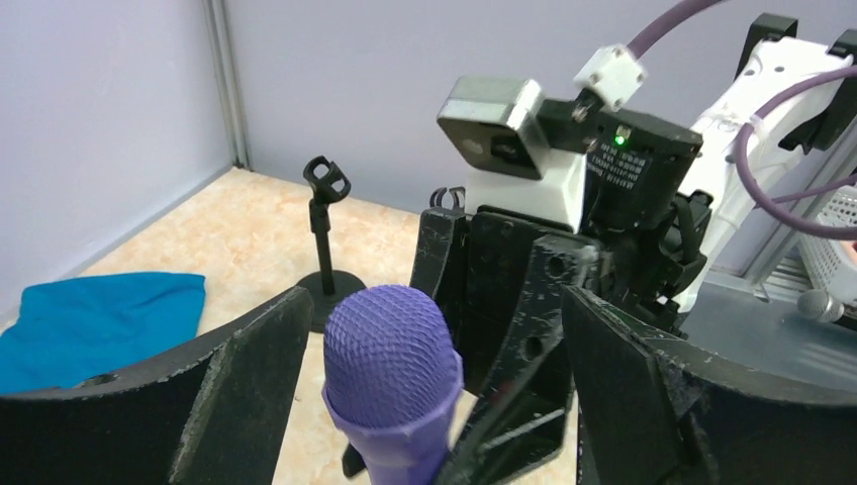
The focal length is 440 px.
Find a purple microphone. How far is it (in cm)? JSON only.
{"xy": [394, 384], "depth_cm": 13.1}
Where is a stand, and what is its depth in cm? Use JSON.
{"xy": [331, 283], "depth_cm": 60.2}
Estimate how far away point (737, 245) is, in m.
0.757
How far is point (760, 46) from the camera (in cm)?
35.7
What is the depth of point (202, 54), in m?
0.783
